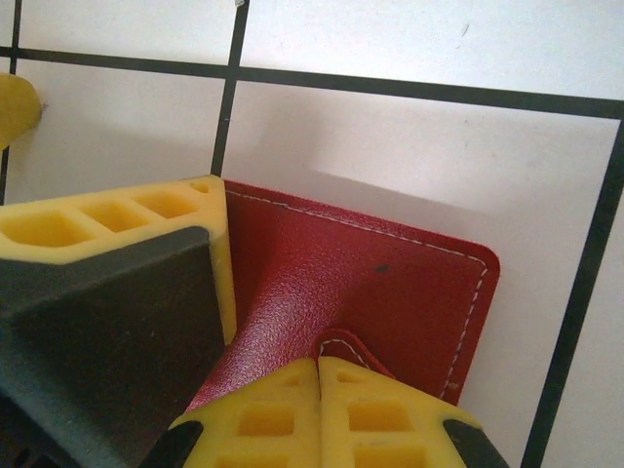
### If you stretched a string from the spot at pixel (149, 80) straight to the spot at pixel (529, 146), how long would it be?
10.3 cm

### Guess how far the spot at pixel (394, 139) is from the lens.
9.0 cm

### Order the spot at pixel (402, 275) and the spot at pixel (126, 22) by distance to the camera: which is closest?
the spot at pixel (402, 275)

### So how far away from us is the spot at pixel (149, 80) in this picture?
11.3 cm

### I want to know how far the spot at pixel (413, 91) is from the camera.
8.7 cm

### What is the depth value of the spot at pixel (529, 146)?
8.0 cm

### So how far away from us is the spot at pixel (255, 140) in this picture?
10.2 cm

